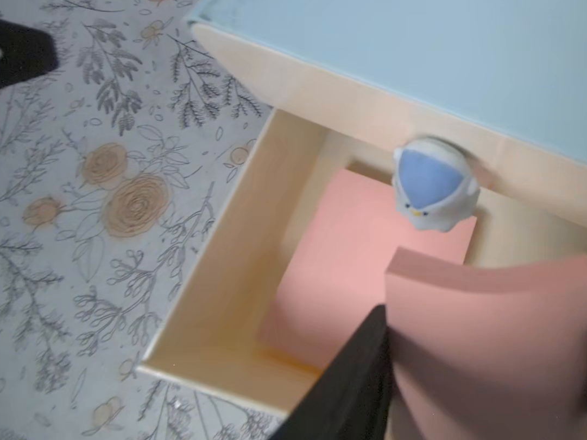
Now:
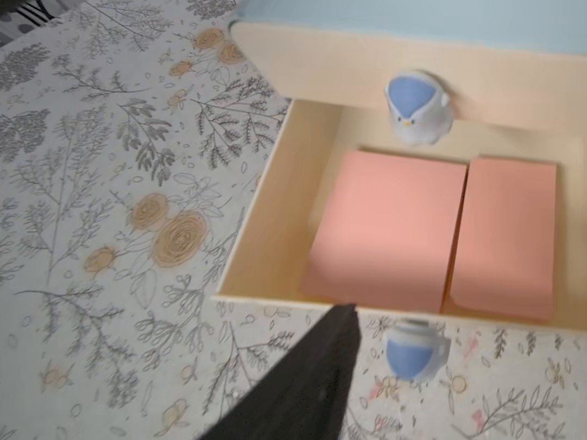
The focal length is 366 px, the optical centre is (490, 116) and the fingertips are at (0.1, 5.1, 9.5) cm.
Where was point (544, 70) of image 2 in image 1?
out of view
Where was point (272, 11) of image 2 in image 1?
[253, 20]
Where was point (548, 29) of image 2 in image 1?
out of view
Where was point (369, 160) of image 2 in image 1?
[358, 184]
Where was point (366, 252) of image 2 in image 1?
[341, 305]
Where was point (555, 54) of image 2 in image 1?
out of view
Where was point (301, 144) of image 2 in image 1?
[282, 153]
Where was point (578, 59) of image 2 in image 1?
out of view
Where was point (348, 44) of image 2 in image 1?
[353, 90]
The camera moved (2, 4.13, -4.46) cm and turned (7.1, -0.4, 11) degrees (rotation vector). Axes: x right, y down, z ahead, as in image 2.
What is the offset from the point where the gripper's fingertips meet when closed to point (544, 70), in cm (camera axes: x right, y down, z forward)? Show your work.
In image 1: out of view, so can't triangulate
Estimated depth ≈ 14.1 cm
Right of the camera ≈ 2.1 cm
Down from the camera ≈ -1.6 cm
From the fingertips = (right, down, depth) - fingertips = (2.1, -1.6, 14.1) - (0.1, 5.1, 9.5) = (2.0, -6.7, 4.6) cm
Between the fingers? no
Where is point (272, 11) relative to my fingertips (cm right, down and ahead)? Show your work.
In image 1: (253, 20)
Lens distortion: small
Without the rotation = (253, 20) rotated by (-7.1, 0.4, -11) degrees = (251, 112)
Shift in y = 112 - 11 = 101 px
Pixels from centre = 112 - 116 = -4 px
Depth = (focal length × move down - pixels from centre × move ahead) / shift = (366 × 4.13 - (-4) × (-4.46)) / 101 = (1511.58 - 17.84) / 101 = 1493.74 / 101 = 14.8 cm
Right of the camera ≈ -8.8 cm
Down from the camera ≈ -4.0 cm
From the fingertips = (right, down, depth) - fingertips = (-8.8, -4.0, 14.8) - (0.1, 5.1, 9.5) = (-8.9, -9.1, 5.3) cm
Between the fingers? no
